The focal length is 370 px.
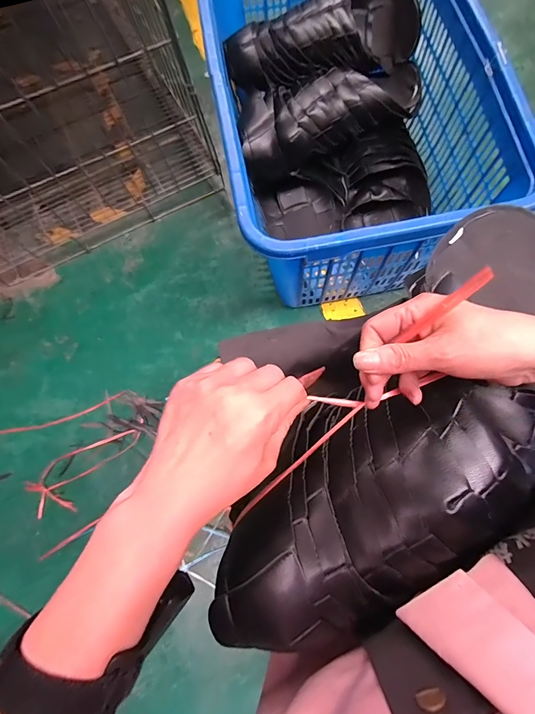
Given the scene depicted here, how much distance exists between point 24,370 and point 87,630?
83.0 centimetres

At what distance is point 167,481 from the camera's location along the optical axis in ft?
0.760

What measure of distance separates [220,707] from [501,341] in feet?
3.013

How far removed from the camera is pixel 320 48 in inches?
30.49

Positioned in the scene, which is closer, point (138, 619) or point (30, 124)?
point (138, 619)

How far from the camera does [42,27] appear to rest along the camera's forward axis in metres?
1.183

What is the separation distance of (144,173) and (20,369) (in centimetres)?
57.7

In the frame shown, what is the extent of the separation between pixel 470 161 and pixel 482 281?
67.6 cm

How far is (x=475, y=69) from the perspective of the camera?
2.124ft

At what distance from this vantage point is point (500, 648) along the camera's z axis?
188 millimetres

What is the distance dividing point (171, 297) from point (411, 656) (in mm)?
832

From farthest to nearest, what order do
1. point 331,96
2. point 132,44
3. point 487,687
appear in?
point 132,44 → point 331,96 → point 487,687

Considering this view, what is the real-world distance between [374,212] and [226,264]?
1.301ft

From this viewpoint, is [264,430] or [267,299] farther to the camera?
[267,299]

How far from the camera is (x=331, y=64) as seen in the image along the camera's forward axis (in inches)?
31.20

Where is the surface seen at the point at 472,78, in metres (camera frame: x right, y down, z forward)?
(0.402, -0.544, 0.668)

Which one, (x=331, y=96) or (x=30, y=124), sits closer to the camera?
(x=331, y=96)

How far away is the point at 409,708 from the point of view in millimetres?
193

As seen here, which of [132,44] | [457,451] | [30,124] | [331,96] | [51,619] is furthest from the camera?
[132,44]

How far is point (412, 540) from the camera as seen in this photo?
10.20 inches

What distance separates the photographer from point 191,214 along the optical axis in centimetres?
102.5

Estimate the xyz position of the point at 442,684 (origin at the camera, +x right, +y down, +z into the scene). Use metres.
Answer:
(0.095, 0.175, 0.197)

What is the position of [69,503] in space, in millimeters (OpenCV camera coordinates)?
(-413, 309, 835)
